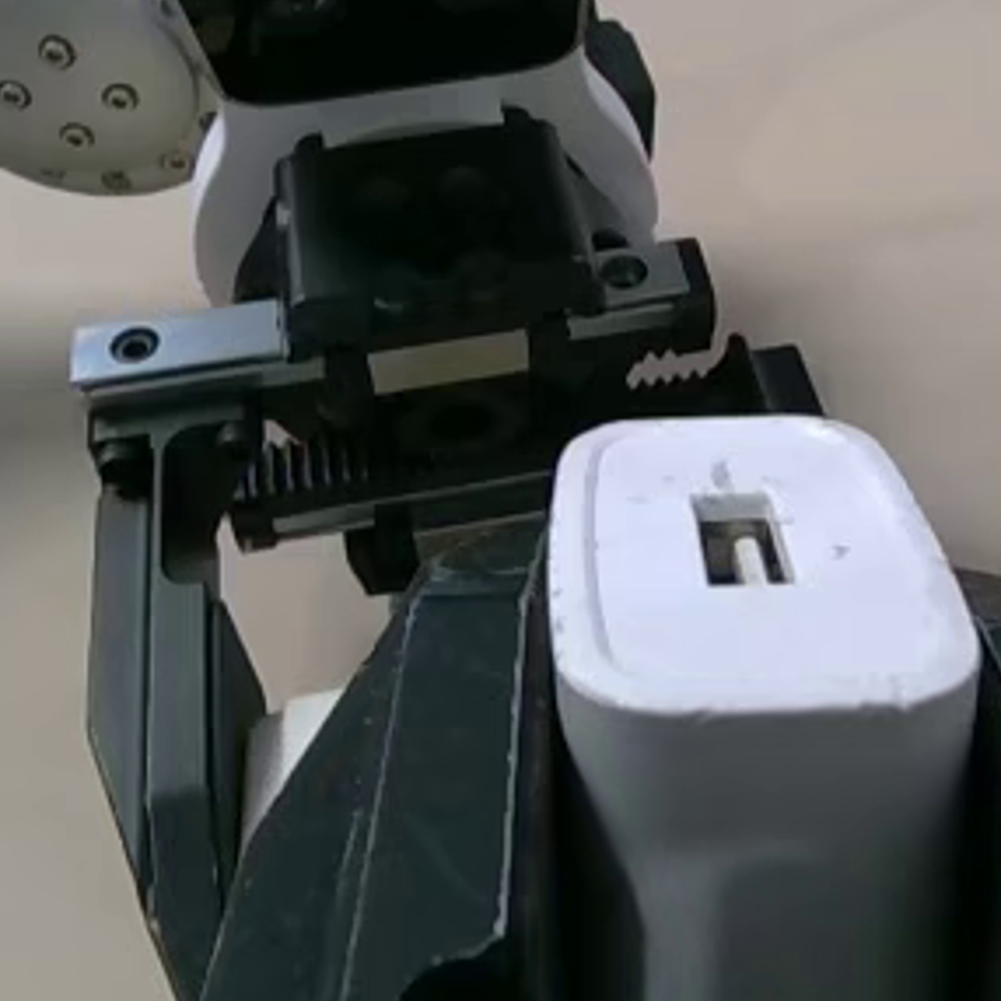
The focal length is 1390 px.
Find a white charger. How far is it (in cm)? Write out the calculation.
Position in the image: (761, 638)
Edges: (596, 831), (953, 831)
Apparent size = 953 - 596 = 357 px
Actual size ≈ 1.8 cm
Distance from the camera = focal length · actual size / apparent size = 1390 · 1.8 / 357 = 7.0 cm
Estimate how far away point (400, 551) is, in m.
0.179
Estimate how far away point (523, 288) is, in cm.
15.5
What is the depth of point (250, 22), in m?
0.141
